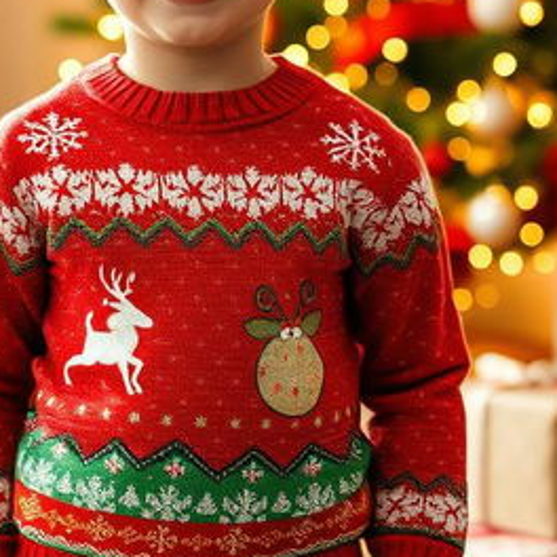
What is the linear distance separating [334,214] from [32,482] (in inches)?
10.5

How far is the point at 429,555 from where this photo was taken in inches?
52.6

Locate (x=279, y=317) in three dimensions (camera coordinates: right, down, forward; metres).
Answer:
(0.00, 0.03, 1.27)

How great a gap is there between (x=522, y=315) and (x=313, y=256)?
3.26m

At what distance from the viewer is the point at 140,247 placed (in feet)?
4.15

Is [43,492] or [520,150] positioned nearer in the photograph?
[43,492]

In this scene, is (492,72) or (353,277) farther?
(492,72)

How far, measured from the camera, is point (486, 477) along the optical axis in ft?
8.77

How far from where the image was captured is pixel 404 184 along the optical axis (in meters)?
1.33

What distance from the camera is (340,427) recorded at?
132cm

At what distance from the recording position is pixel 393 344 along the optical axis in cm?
136

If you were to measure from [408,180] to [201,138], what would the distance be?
0.15 meters

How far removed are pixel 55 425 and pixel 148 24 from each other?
0.88 feet

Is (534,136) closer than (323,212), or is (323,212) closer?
(323,212)

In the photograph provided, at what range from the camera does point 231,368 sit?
1.26 meters

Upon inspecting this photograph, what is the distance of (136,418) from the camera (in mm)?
1265

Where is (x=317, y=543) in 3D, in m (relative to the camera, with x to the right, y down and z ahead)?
(0.03, 0.17, 1.31)

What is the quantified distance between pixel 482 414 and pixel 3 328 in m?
1.43

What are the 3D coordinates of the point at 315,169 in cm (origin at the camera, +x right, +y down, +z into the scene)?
(2, -7, 129)

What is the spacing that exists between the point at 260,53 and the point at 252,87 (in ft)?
0.09

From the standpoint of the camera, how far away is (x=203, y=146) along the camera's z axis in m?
1.28
